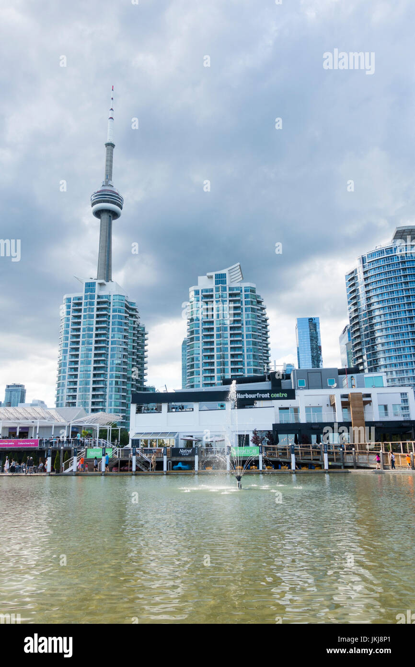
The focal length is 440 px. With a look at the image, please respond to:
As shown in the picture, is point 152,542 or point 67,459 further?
point 67,459

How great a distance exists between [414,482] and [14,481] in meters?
34.4

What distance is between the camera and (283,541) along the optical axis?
1260 centimetres

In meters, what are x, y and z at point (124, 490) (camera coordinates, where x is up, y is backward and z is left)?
(-10.57, -29.94, 5.57)

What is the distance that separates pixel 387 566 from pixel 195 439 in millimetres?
58683

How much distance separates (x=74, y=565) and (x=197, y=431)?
5988 centimetres

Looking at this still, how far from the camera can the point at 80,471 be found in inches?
1944

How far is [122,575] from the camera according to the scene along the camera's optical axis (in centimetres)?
967

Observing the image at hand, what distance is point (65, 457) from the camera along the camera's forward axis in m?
64.8

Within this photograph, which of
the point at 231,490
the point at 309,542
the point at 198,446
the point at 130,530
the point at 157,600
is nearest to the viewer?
the point at 157,600

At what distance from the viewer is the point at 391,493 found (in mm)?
24016

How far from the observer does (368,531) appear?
13797 mm

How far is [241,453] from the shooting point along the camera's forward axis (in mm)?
48438

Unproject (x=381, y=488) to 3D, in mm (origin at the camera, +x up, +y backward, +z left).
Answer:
(-9277, -26594, -10424)

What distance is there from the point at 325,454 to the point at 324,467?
7.23 feet

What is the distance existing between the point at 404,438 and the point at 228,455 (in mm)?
27320

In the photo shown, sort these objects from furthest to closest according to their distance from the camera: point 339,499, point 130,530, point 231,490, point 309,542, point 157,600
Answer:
point 231,490
point 339,499
point 130,530
point 309,542
point 157,600

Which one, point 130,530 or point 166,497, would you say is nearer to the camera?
point 130,530

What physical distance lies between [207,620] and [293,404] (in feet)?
208

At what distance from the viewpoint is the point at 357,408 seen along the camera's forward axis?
204 ft

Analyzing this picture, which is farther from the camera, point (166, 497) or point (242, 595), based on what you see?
point (166, 497)
